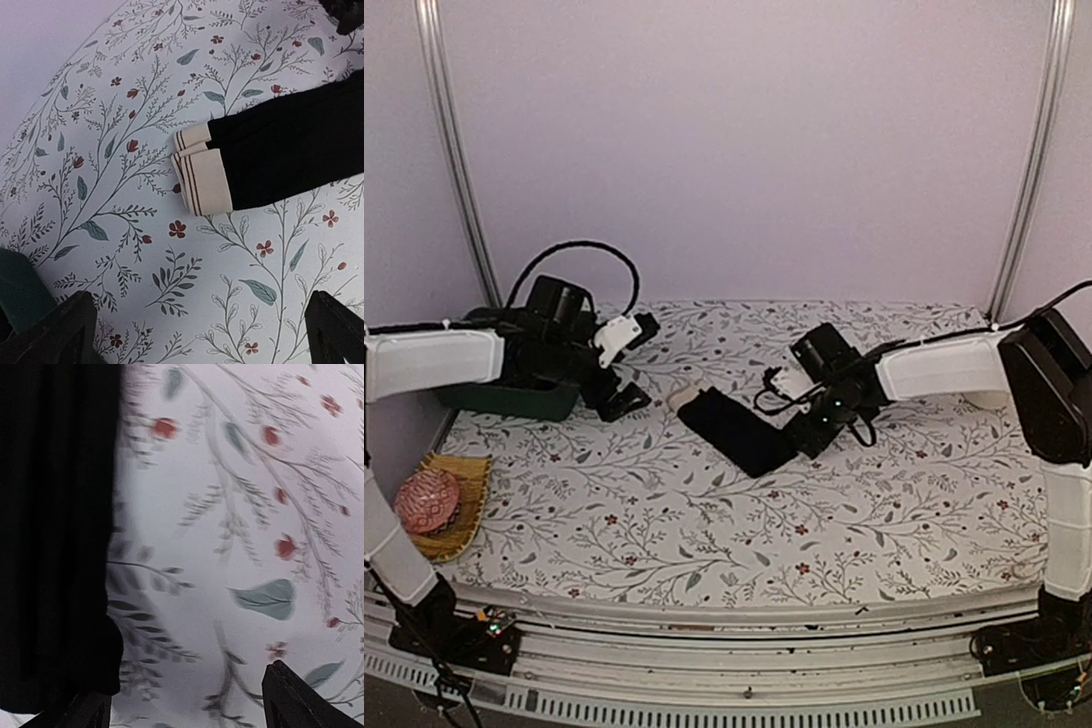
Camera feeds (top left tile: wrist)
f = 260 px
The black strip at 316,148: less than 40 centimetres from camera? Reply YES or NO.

YES

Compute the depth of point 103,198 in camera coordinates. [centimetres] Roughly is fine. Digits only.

27

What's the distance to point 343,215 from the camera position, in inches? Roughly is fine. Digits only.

7

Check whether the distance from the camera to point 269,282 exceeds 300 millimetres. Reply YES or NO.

NO

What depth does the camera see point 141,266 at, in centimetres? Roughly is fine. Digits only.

23

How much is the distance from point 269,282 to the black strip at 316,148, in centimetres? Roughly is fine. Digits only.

13

